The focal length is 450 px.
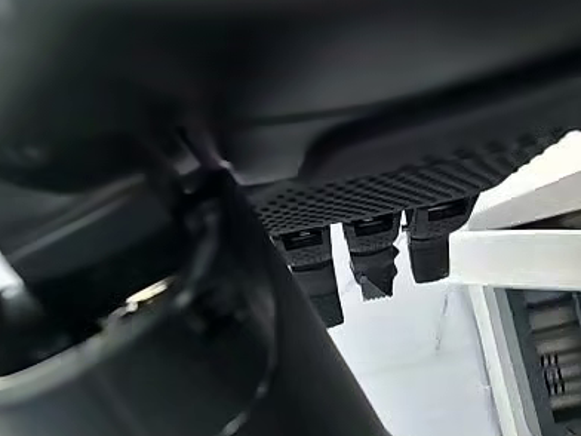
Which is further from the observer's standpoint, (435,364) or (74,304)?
(435,364)

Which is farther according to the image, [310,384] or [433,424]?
[433,424]

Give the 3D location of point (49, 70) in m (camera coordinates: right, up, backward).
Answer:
(-0.025, 0.015, -0.050)

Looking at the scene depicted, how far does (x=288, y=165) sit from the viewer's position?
0.230ft

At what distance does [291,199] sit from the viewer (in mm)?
82

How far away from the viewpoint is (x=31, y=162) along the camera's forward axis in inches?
2.23

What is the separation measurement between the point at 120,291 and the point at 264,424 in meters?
0.03

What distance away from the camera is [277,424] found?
60mm

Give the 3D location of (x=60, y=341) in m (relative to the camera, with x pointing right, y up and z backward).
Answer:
(-0.032, -0.017, -0.064)

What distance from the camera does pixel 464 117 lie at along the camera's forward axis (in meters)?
0.06

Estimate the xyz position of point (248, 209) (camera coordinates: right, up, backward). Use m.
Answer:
(-0.006, 0.001, -0.067)

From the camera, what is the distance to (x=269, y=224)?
0.307 feet

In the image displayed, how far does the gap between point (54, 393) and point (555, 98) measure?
0.08m

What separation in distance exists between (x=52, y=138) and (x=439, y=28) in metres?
0.05

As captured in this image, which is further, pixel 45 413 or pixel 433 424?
pixel 433 424

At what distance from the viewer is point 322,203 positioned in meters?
0.09

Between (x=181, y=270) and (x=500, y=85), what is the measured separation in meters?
0.05

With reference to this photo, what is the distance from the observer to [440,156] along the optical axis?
0.242ft

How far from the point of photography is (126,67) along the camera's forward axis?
0.05 meters
